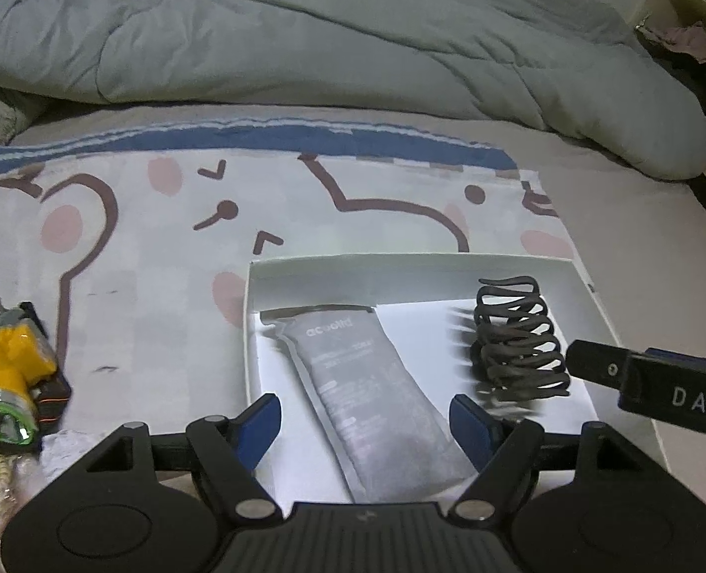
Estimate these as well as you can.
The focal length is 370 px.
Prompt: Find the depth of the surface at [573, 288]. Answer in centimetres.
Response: Looks like 28.5 cm.

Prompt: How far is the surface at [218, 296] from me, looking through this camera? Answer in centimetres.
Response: Roughly 24.9 cm.

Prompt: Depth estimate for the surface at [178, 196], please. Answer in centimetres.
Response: Looks like 27.3 cm.

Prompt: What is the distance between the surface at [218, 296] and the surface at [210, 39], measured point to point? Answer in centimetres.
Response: Estimated: 35.7 cm.

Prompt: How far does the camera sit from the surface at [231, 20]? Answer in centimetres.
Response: The surface at [231, 20] sits about 37.9 cm away.

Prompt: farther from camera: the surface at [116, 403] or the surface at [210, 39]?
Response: The surface at [210, 39] is deeper.

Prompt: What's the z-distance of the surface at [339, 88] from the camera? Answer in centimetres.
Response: Estimated at 44.2 cm.

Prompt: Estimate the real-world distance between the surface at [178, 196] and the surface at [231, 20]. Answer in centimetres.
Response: Somewhere around 30.0 cm.

